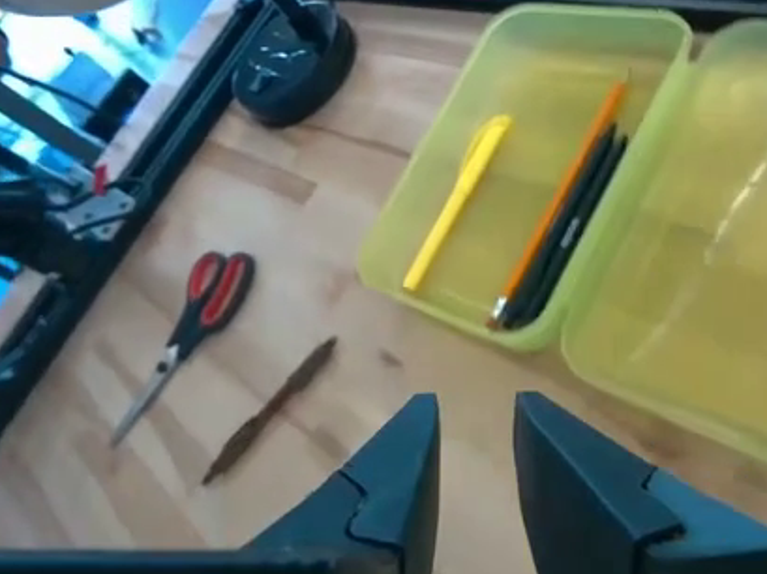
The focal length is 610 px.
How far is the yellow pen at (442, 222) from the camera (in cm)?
42.4
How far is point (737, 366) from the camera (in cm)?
29.2
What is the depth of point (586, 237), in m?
0.319
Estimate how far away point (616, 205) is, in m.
0.325
